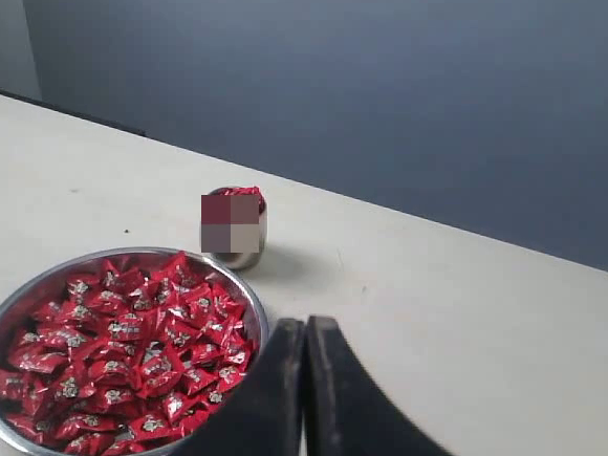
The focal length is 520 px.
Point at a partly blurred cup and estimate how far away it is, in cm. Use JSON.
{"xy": [248, 254], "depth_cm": 56.0}
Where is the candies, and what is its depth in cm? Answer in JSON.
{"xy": [123, 353], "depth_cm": 44.7}
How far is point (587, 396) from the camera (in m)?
0.500
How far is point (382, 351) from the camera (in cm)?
51.2
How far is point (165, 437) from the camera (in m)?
0.388
